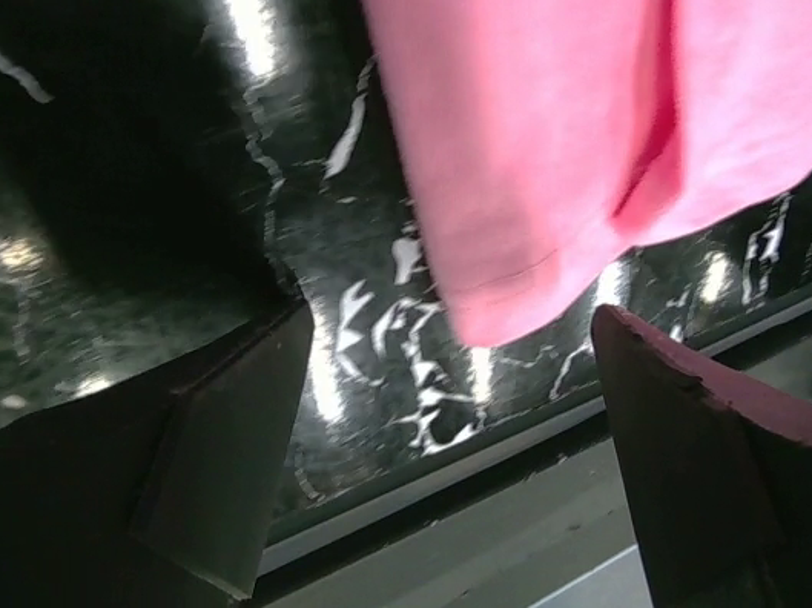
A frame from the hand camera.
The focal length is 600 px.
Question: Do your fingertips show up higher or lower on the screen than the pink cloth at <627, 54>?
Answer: lower

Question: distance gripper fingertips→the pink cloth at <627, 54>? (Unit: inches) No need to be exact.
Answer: 3 inches

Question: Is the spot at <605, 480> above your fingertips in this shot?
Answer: no

